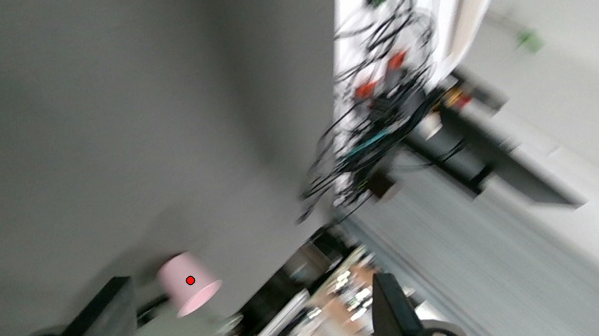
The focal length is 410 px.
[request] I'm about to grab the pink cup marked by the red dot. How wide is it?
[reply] 4.0 inches
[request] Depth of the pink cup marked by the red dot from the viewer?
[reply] 27.7 inches
